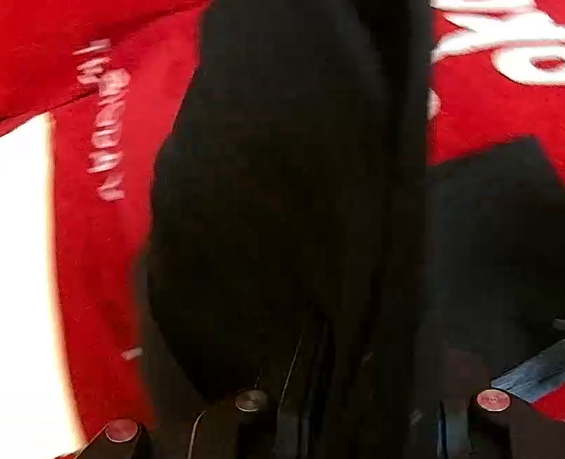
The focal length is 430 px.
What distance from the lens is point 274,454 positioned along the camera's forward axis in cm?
7.6

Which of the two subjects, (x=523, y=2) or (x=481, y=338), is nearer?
(x=481, y=338)

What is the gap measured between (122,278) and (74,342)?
71 millimetres

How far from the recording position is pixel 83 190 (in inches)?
15.42

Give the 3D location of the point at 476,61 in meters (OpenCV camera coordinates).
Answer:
(0.179, -0.160, 0.356)

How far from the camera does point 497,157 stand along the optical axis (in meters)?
0.282

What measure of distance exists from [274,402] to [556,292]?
237mm

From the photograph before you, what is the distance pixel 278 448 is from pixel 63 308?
1.081 feet

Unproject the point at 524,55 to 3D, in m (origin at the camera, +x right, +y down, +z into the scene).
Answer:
(0.233, -0.173, 0.351)

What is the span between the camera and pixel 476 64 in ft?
1.161

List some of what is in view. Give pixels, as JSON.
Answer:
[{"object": "black pants", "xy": [300, 122]}]

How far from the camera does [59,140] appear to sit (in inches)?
16.45

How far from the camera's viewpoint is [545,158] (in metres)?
0.276

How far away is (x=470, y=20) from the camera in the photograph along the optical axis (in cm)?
38.5

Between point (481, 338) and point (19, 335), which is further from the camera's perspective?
point (19, 335)

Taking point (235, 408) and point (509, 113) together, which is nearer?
point (235, 408)

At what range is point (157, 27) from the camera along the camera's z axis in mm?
450

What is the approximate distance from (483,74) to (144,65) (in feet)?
1.233
